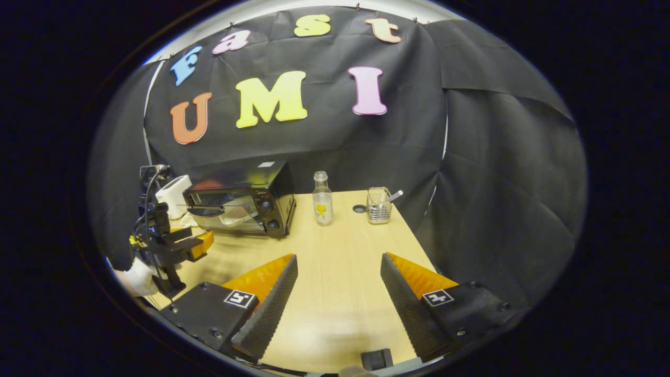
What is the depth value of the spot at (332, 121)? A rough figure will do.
71 centimetres
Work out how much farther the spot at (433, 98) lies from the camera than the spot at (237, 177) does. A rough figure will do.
15 centimetres
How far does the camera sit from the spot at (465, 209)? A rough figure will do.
63 centimetres
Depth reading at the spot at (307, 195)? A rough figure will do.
75 centimetres
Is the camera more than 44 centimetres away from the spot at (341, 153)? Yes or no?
yes
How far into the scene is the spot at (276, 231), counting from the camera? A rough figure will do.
46 centimetres
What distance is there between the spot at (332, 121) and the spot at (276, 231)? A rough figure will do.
58 centimetres
